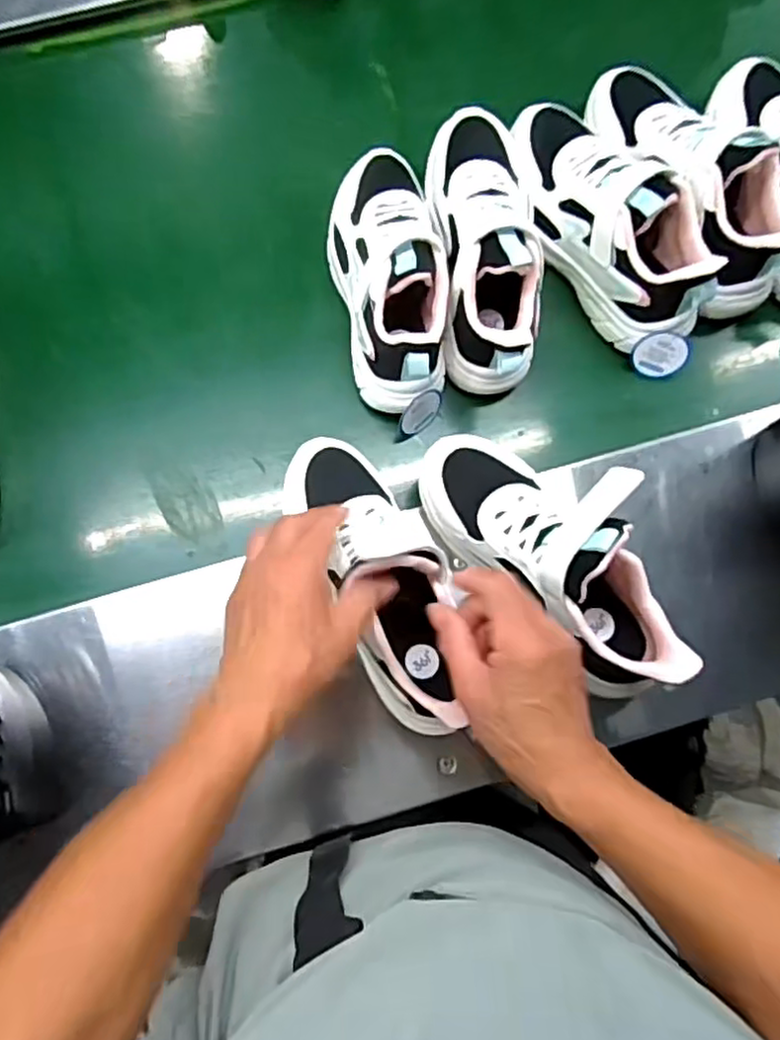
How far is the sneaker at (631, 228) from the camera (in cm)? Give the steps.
Opposite edges: (547, 102), (662, 334)
Actual size across the view ≈ 23.0 cm
Size in pixels = √((662 - 547)² + (334 - 102)²) = 259 px
Focal length ≈ 690 px
Distance = focal length × actual size / size in pixels = 690 × 23.0 / 259 = 61.3 cm
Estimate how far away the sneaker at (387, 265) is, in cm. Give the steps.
Opposite edges: (362, 155), (419, 398)
Actual size across the view ≈ 21.7 cm
Size in pixels = √((419 - 362)² + (398 - 155)²) = 250 px
Distance = focal length × actual size / size in pixels = 690 × 21.7 / 250 = 59.9 cm
